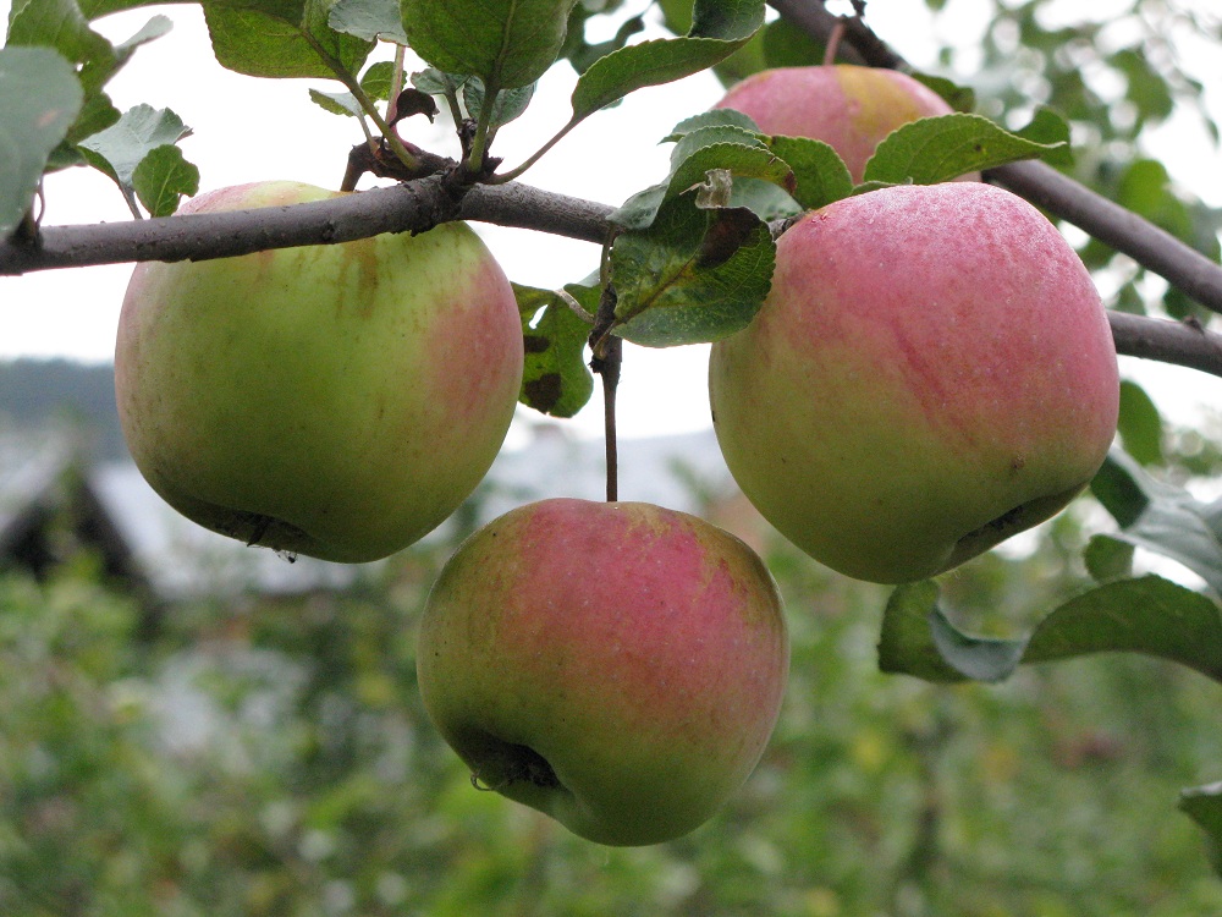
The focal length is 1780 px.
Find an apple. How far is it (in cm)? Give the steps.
Pixel: (320, 383)
Endpoints: (119, 397), (518, 368)
Apparent size = sqrt((518 - 119)^2 + (397 - 368)^2) = 400 px
Physical size ≈ 7.3 cm
Distance = focal length * physical size / apparent size = 1780 * 7.3 / 400 = 32.5 cm
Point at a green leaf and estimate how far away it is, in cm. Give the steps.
Pixel: (946, 150)
Endpoints: (865, 165), (1053, 146)
Apparent size = sqrt((1053 - 865)^2 + (165 - 146)^2) = 189 px
Physical size ≈ 3.8 cm
Distance = focal length * physical size / apparent size = 1780 * 3.8 / 189 = 35.8 cm
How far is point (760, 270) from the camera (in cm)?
32.8
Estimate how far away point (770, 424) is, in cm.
33.3
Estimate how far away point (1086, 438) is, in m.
0.33
